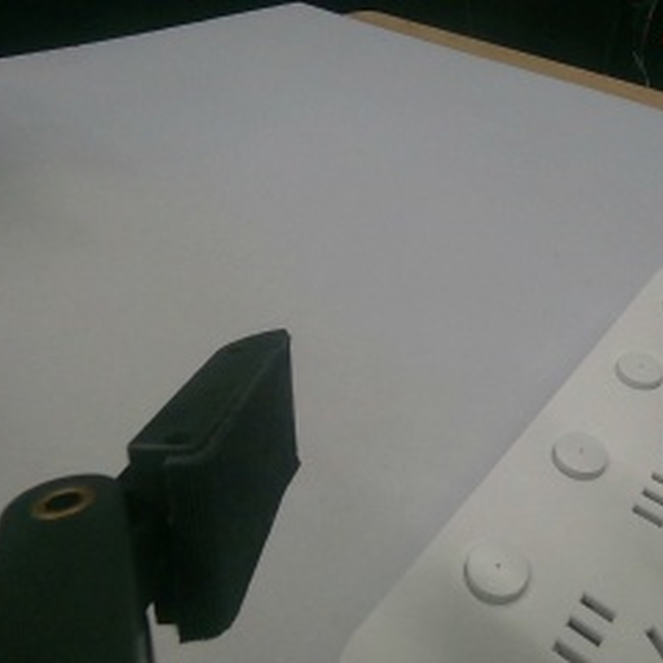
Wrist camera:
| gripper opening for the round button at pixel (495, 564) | 14 millimetres |
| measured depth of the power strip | 136 millimetres |
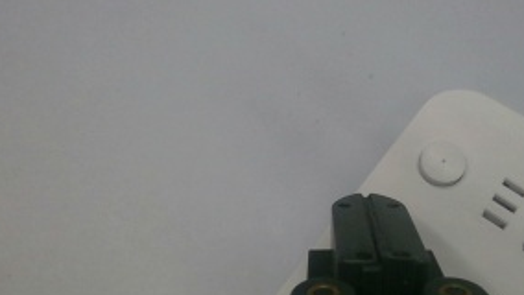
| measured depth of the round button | 124 millimetres |
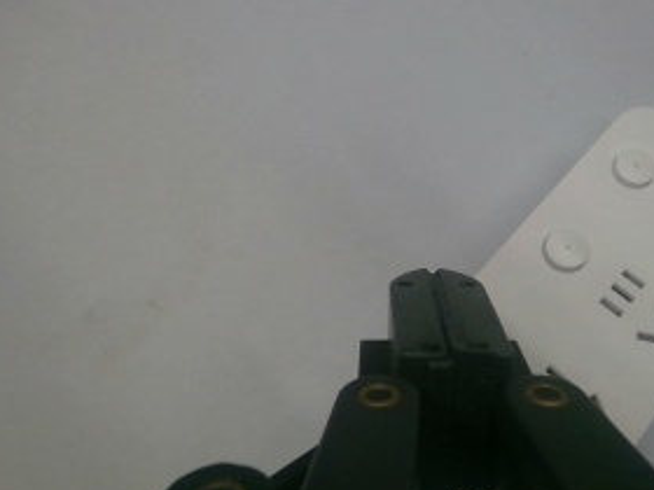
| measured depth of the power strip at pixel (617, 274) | 161 millimetres |
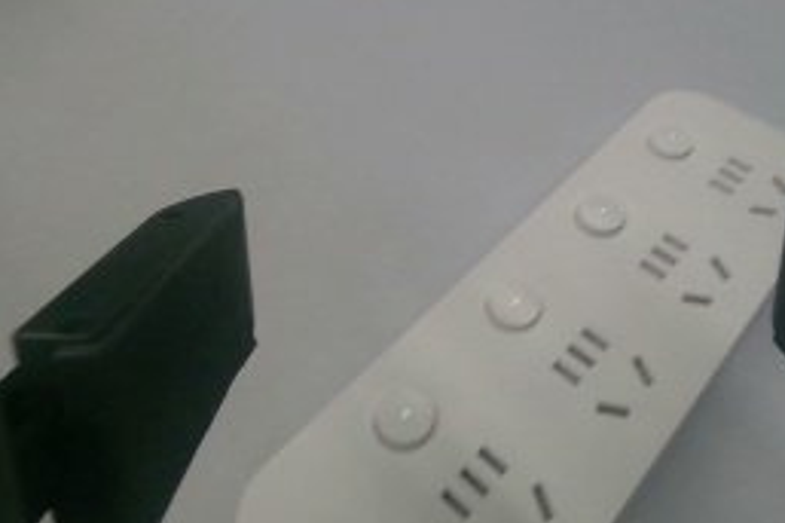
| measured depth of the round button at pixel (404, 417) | 157 millimetres |
